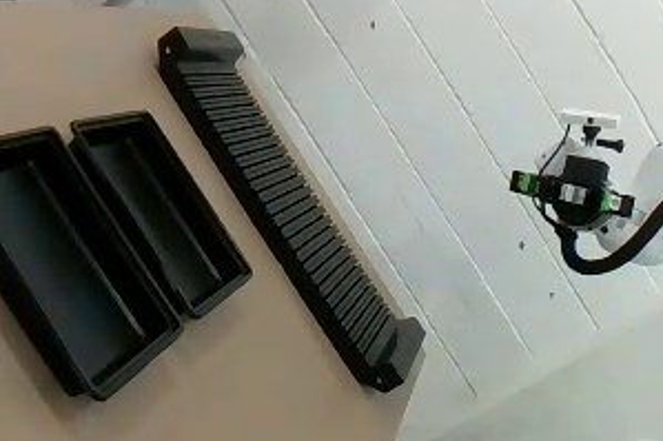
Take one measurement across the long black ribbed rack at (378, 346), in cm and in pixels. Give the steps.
Physical size ~ 47.0 cm
Edges: (180, 30), (404, 379)
Apparent size = sqrt((404 - 180)**2 + (379 - 30)**2) = 415 px
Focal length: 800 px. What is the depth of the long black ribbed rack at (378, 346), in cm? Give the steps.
Depth = focal length * physical size / apparent size = 800 * 47.0 / 415 = 90.6 cm
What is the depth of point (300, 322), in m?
0.837
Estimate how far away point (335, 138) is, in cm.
202.8
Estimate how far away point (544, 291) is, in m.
2.029
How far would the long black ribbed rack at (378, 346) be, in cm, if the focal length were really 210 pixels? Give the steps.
Depth = focal length * physical size / apparent size = 210 * 47.0 / 415 = 23.8 cm
